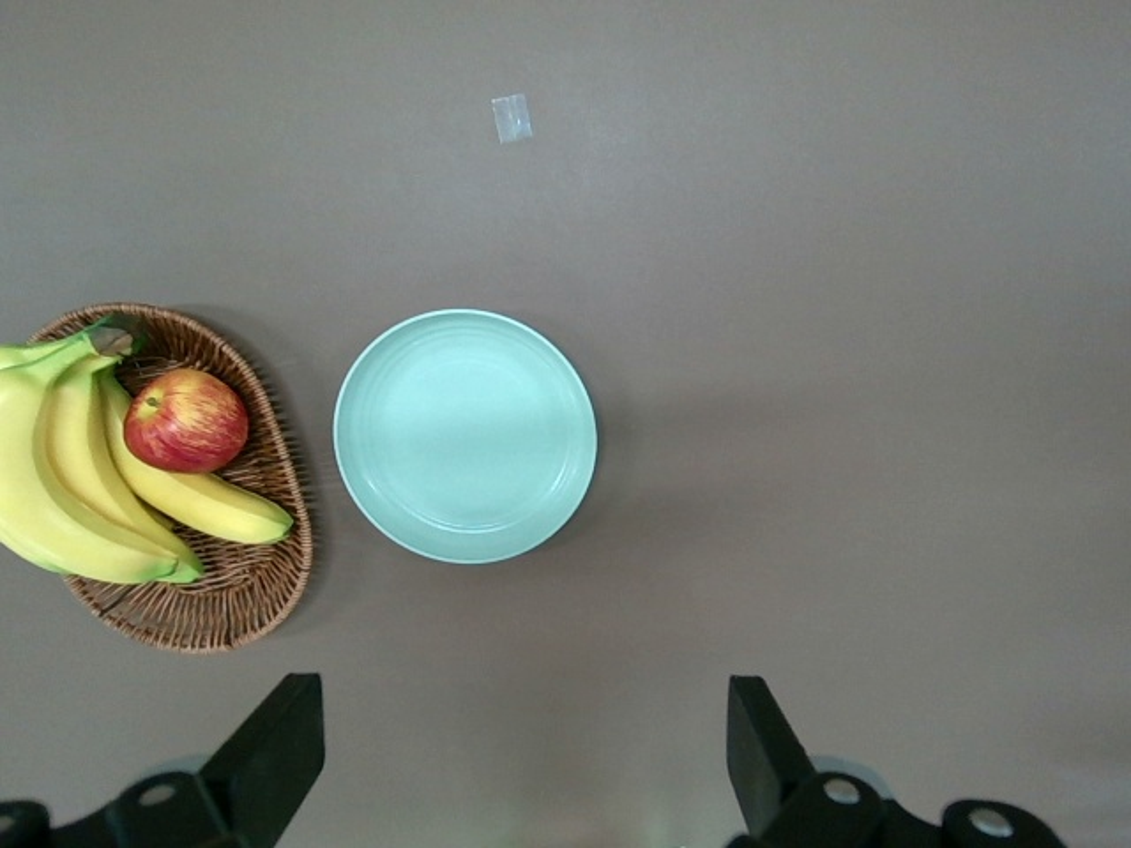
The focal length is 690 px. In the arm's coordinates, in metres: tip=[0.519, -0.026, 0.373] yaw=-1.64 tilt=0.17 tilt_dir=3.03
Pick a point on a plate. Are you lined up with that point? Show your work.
Plate: at (465, 424)
Spot straight below the gripper: (559, 387)
Error right in the image ≈ -0.074 m
Error up in the image ≈ -0.029 m
Image right, in the arm's axes = (cos(yaw), sin(yaw)) = (cos(-1.64), sin(-1.64)) = (-0.069, -0.998)
Image up, in the arm's axes = (-sin(yaw), cos(yaw)) = (0.998, -0.069)
Move = error right * image right + error up * image up = -0.074 * (-0.069, -0.998) + (-0.029) * (0.998, -0.069) = (-0.024, 0.076) m
Goal = tip + move = (0.519, -0.026) + (-0.024, 0.076) = (0.495, 0.050) m
Distance to move = sqrt((-0.024)^2 + 0.076^2) = 0.080 m
Lined up (within 0.02 m)? 0.080 >= 0.02, so no
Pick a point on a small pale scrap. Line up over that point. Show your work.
Small pale scrap: at (513, 115)
Spot straight below the gripper: (559, 387)
Error right in the image ≈ -0.029 m
Error up in the image ≈ 0.194 m
Image right, in the arm's axes = (cos(yaw), sin(yaw)) = (cos(-1.64), sin(-1.64)) = (-0.069, -0.998)
Image up, in the arm's axes = (-sin(yaw), cos(yaw)) = (0.998, -0.069)
Move = error right * image right + error up * image up = -0.029 * (-0.069, -0.998) + 0.194 * (0.998, -0.069) = (0.196, 0.016) m
Goal = tip + move = (0.519, -0.026) + (0.196, 0.016) = (0.715, -0.010) m
Distance to move = sqrt(0.196^2 + 0.016^2) = 0.197 m
Lined up already (within 0.02 m)? 0.197 >= 0.02, so no
